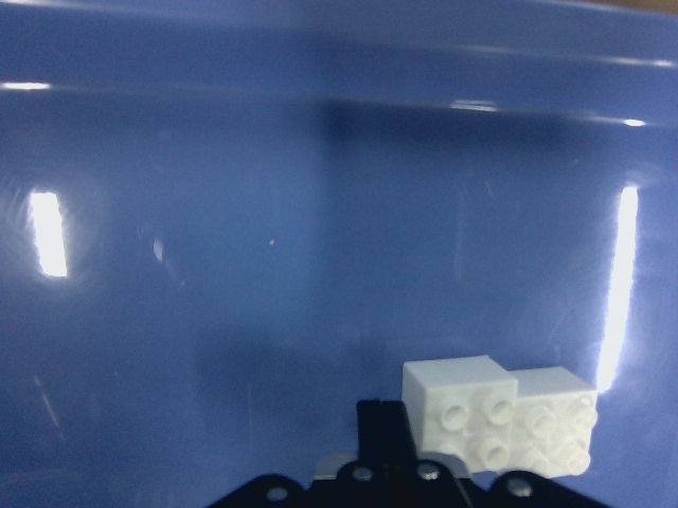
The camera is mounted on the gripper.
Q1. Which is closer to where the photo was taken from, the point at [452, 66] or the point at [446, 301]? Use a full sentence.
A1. Between the point at [452, 66] and the point at [446, 301], the lens is nearest to the point at [452, 66].

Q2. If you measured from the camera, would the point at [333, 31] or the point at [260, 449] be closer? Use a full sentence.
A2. Comparing the point at [333, 31] with the point at [260, 449], the nearer to the camera is the point at [333, 31].

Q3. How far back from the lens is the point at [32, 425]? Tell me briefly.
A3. The point at [32, 425] is at a depth of 5.5 inches.

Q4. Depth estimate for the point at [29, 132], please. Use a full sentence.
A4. From the viewpoint of this photo, the point at [29, 132] is 4.9 inches away.

